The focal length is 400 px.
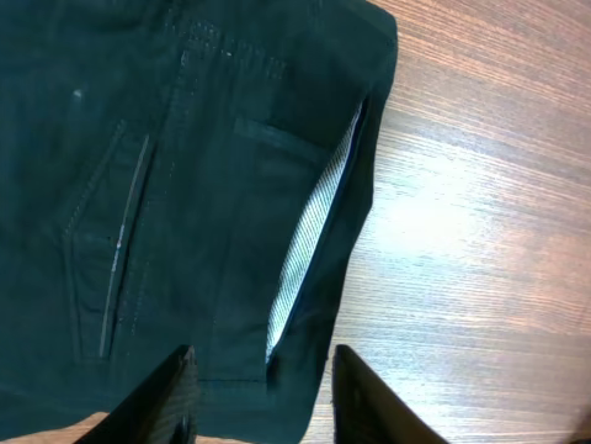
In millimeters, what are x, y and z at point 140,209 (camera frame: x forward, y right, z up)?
(246, -98, 8)

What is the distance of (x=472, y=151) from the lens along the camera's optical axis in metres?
0.330

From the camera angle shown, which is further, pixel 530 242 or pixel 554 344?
pixel 554 344

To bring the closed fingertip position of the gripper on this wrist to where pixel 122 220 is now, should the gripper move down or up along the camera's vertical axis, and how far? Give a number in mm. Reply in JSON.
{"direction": "up", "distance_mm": 35}

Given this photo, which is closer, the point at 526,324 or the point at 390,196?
the point at 390,196

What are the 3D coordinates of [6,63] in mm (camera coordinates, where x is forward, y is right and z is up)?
(205, -157, 86)

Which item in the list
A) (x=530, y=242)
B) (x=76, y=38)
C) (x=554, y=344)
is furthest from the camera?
(x=554, y=344)

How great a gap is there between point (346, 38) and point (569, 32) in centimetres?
19.9

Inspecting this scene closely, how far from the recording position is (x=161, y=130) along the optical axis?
0.241m

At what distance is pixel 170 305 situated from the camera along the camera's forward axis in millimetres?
266

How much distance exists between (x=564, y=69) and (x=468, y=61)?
0.098 m

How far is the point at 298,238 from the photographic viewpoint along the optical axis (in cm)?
28.6

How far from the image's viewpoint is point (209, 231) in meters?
0.263

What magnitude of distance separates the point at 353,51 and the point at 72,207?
208 mm

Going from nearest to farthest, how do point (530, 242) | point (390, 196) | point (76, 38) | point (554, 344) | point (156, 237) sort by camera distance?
point (76, 38) < point (156, 237) < point (390, 196) < point (530, 242) < point (554, 344)

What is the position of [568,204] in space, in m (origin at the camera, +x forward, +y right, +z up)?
(0.382, 0.250, 0.016)

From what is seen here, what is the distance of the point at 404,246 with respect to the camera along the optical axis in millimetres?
330

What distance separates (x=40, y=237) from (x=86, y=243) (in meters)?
0.027

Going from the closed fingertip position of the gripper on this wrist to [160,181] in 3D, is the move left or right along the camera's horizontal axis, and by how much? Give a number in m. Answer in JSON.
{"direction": "left", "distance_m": 0.078}

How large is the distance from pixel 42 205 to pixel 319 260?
0.185m

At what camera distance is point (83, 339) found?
252 millimetres

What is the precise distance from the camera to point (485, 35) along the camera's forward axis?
308mm

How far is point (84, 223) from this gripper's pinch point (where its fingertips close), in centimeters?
18.9

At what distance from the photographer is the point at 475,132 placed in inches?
12.85

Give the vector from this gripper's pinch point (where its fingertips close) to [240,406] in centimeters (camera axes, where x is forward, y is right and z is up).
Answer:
(20.5, -3.4, -10.6)

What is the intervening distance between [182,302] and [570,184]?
1.164 ft

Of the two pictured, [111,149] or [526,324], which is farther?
[526,324]
